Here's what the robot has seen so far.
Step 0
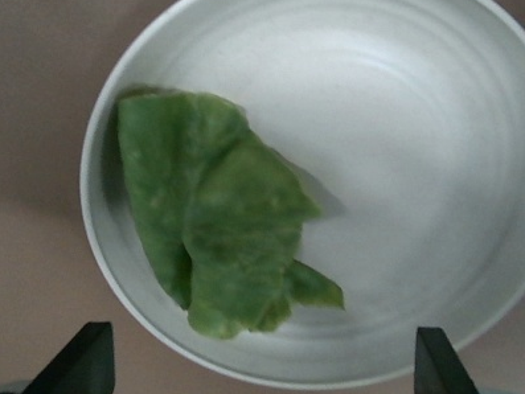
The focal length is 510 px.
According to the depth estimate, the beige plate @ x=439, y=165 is 218 millimetres from the camera.
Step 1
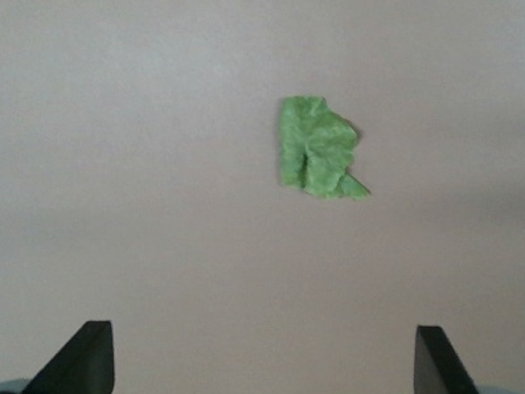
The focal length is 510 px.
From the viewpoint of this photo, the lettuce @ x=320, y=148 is 557 millimetres away.
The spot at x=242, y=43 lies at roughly 568 millimetres from the camera.
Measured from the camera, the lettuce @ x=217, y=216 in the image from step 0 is 201 millimetres away.
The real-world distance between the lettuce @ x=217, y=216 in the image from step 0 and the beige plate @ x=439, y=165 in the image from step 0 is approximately 98 millimetres.
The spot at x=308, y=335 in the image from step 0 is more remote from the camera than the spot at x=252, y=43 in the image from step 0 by 60 millimetres.
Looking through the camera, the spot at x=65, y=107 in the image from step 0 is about 212 millimetres away.
